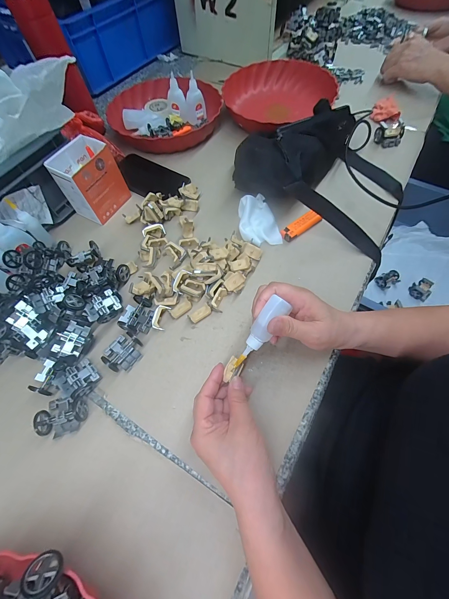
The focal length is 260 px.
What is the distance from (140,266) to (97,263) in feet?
0.202

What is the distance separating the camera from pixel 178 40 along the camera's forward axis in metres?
0.798

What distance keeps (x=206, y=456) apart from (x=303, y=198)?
1.140 feet

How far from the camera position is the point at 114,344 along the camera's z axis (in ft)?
1.129

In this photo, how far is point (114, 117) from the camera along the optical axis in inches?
23.15

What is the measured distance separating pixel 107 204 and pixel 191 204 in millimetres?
148

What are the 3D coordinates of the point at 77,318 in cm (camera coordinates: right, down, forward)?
(-19.7, 2.6, 34.9)

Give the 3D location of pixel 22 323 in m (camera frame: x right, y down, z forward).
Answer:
(-0.278, 0.033, 0.359)

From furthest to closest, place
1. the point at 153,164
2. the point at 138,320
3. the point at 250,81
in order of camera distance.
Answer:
the point at 250,81, the point at 153,164, the point at 138,320

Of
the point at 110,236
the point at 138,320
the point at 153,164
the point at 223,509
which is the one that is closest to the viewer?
the point at 223,509

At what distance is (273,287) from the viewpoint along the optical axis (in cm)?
28.1

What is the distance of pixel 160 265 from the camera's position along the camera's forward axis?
41.7 cm

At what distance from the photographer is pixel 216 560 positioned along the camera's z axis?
0.805ft

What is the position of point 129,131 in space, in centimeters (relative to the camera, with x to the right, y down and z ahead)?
(-21.4, -38.2, 59.0)

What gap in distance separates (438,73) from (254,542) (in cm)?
88.0

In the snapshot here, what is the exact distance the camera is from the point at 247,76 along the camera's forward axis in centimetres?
62.9

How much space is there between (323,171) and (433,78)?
404 millimetres

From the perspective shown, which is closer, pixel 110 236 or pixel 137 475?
pixel 137 475

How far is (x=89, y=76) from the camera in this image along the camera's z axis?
675 millimetres

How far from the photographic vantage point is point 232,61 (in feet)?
2.590

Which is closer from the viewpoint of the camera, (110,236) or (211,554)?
(211,554)

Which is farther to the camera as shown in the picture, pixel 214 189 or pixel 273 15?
pixel 273 15

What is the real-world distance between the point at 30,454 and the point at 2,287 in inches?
9.63
